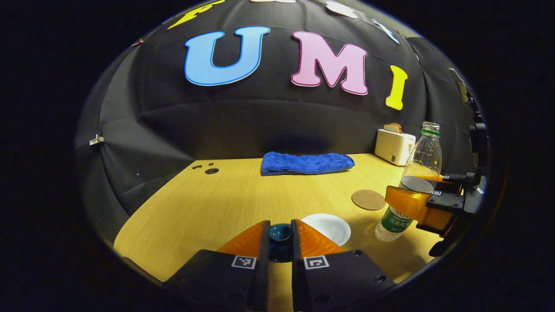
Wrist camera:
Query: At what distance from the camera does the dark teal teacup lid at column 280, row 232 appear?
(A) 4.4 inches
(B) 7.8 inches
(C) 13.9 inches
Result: (A)
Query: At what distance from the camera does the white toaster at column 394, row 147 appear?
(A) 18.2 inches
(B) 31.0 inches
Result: (A)
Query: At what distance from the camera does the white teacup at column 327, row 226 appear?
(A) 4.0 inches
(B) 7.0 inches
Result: (B)
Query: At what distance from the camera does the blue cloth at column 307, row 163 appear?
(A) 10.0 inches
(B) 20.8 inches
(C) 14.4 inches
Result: (B)
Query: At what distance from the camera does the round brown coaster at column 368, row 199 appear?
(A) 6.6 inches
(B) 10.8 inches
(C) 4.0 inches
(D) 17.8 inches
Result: (B)
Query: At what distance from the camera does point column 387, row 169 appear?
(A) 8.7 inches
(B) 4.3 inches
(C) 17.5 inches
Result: (C)
